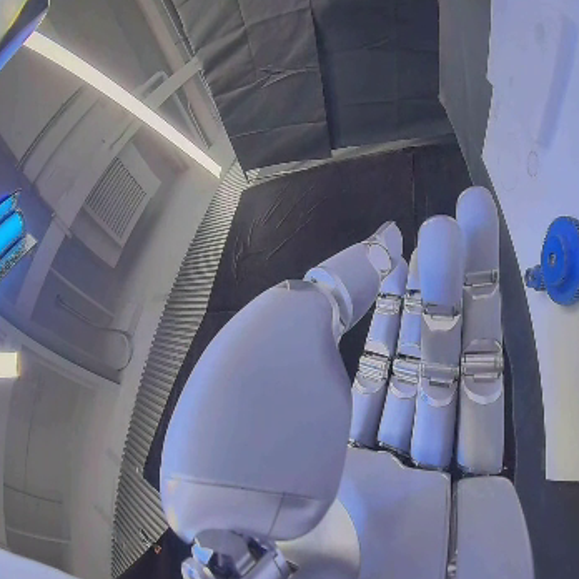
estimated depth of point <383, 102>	93 cm
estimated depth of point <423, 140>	99 cm
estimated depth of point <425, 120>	91 cm
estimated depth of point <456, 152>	85 cm
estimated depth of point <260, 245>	113 cm
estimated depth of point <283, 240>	107 cm
